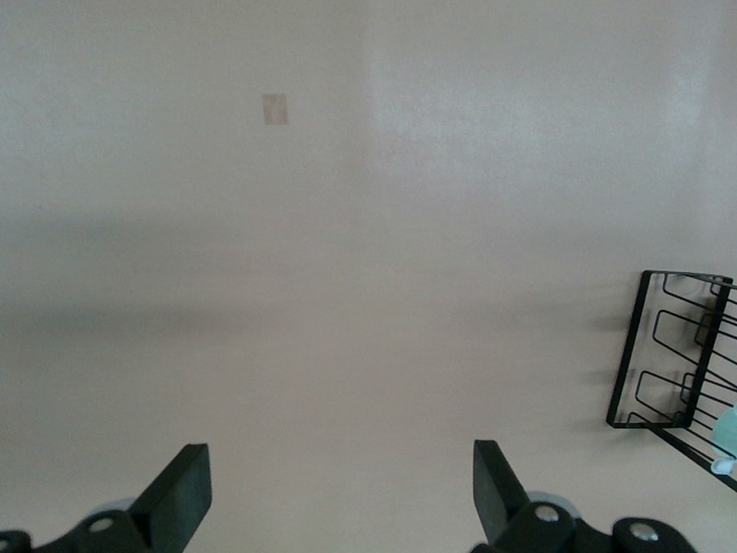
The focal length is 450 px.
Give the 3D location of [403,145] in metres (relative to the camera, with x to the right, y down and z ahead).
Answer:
(0.034, -0.149, 0.488)

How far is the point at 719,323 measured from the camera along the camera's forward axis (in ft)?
1.994

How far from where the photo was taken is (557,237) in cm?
54.7

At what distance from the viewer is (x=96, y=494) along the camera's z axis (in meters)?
0.530

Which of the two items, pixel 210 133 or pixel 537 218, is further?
pixel 537 218

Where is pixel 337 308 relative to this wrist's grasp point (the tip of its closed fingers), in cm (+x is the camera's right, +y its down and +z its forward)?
(-3.0, -3.1, 35.8)

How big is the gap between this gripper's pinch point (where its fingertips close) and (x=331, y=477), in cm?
45.8

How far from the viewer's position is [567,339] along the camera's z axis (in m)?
0.585

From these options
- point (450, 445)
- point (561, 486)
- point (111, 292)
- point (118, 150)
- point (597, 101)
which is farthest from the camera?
point (561, 486)

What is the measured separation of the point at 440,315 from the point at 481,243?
0.326ft

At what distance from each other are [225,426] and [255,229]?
24.2cm

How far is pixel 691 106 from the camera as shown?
53.2 cm

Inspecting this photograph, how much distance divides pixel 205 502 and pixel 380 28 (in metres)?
0.458

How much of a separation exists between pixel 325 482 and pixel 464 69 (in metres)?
0.525

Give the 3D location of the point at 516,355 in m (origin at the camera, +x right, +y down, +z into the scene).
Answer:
(0.187, 0.096, 0.579)

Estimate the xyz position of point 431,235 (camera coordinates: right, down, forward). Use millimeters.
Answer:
(69, -53, 519)

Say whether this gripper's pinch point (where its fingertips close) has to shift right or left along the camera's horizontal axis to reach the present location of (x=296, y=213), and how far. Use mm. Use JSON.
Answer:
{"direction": "left", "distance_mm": 72}

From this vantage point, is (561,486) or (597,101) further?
(561,486)

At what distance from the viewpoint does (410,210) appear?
1.665 feet

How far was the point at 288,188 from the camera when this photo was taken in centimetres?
47.9

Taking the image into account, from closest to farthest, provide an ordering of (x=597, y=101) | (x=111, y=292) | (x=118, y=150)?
1. (x=118, y=150)
2. (x=111, y=292)
3. (x=597, y=101)

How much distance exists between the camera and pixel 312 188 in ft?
1.586

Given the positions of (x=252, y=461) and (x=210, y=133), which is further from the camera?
(x=252, y=461)

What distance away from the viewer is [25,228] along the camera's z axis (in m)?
0.447

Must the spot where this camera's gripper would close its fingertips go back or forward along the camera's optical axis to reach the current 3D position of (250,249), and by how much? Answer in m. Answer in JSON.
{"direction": "forward", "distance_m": 0.324}

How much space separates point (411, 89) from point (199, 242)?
0.280 m

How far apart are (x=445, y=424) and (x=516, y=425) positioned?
4.06 inches
